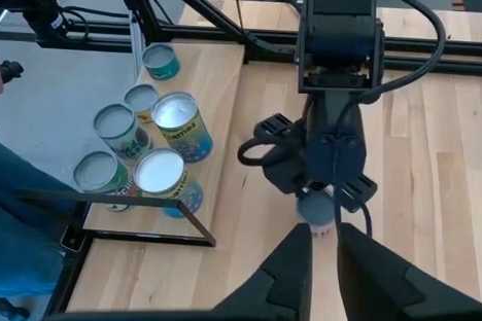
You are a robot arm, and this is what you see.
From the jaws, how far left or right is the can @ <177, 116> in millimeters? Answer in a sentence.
Centering the tool tip on the can @ <177, 116> calls for a sideways translation of 174 mm left.
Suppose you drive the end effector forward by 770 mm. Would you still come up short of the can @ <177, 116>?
no
